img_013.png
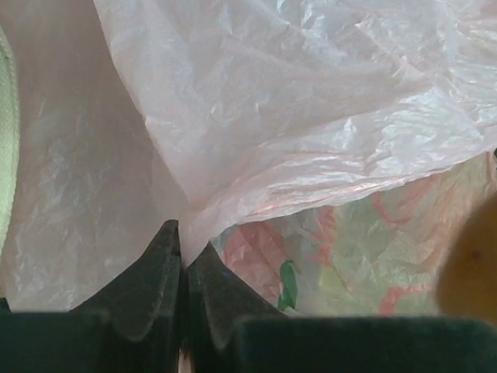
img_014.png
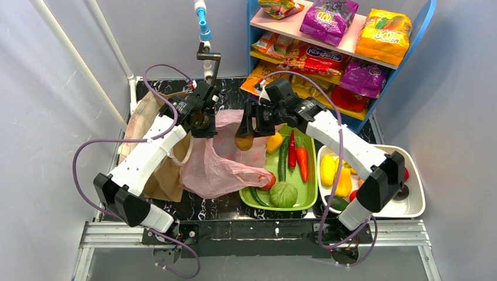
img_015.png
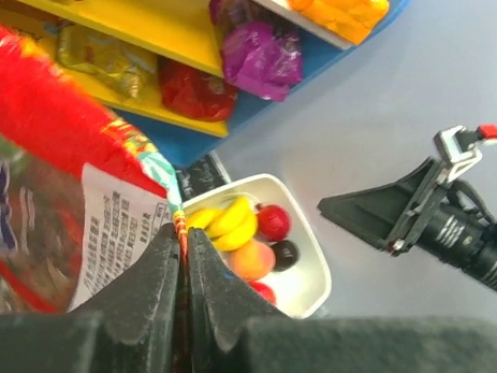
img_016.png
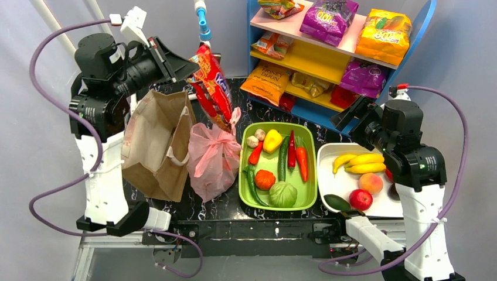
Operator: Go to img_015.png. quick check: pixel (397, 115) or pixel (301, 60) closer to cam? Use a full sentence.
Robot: Of pixel (397, 115) and pixel (301, 60), the camera is closer to pixel (301, 60).
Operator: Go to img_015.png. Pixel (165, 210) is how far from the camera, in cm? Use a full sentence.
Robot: The camera sees pixel (165, 210) at a depth of 13.1 cm.
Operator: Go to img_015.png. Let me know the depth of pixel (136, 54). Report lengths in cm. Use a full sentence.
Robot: The camera is separated from pixel (136, 54) by 68.5 cm.
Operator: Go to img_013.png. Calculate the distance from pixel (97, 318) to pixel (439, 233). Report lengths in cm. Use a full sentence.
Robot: Pixel (439, 233) lies at a distance from pixel (97, 318) of about 29.7 cm.
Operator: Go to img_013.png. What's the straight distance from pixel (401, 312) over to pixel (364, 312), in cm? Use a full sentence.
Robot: The estimated distance from pixel (364, 312) to pixel (401, 312) is 2.2 cm.
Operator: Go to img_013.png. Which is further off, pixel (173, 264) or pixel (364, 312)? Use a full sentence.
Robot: Between pixel (173, 264) and pixel (364, 312), the object deeper in the scene is pixel (364, 312).
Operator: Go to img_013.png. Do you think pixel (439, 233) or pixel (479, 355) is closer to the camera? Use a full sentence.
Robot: In the comparison between pixel (439, 233) and pixel (479, 355), the closer to the camera is pixel (479, 355).
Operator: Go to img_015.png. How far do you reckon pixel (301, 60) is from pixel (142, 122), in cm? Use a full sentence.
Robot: From pixel (301, 60) to pixel (142, 122) it is 33.5 cm.
